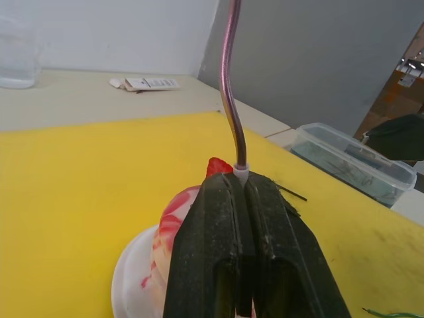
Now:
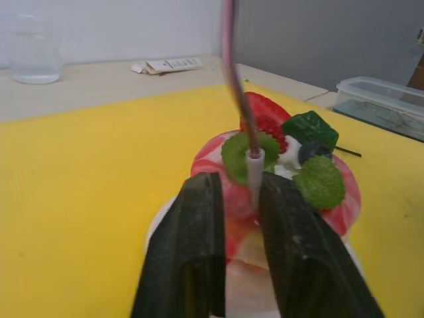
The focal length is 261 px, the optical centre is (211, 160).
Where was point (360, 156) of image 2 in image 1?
[306, 200]
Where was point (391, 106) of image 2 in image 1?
[338, 155]
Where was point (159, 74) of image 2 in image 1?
[137, 91]
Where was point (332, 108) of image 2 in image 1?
[289, 149]
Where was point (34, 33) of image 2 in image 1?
[15, 38]
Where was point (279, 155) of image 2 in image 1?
moved
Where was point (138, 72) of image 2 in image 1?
[116, 87]
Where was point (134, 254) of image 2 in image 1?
[102, 285]
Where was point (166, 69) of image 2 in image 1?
[144, 87]
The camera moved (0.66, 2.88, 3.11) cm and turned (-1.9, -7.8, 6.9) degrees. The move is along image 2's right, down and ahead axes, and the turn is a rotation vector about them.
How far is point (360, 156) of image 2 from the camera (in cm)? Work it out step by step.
Match in image 1: (306, 200)
Lens distortion: small
Corrected for the turn = (306, 200) rotated by (1.9, 7.8, -6.9) degrees = (352, 179)
Shift in y = 179 − 156 = 23 px
Pixels from centre = 179 − 160 = 19 px
Depth = (focal length × move down − pixels from centre × move ahead) / shift = (261 × 2.88 − 19 × 3.11) / 23 = (751.68 − 59.09) / 23 = 692.59 / 23 = 30.1 cm
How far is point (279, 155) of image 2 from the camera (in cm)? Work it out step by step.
Match in image 1: it moved, so can't triangulate
Depth by eye ≈ 10.5 cm
